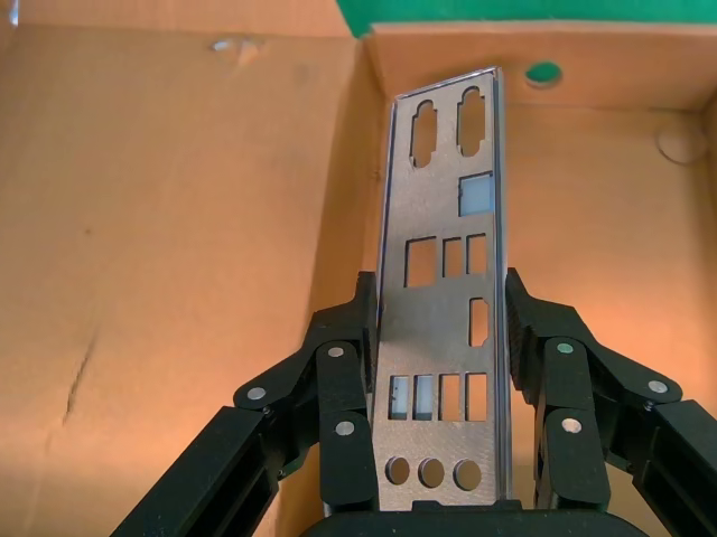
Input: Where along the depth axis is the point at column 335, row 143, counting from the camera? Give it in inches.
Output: around 8.4 inches
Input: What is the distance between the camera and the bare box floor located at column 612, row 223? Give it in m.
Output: around 0.229 meters
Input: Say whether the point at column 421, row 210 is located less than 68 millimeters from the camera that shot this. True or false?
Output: false
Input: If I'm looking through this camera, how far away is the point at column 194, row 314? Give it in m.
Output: around 0.196 meters
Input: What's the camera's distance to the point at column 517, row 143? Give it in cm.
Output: around 25.2 centimeters
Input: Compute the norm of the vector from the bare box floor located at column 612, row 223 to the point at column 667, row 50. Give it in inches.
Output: around 3.2 inches
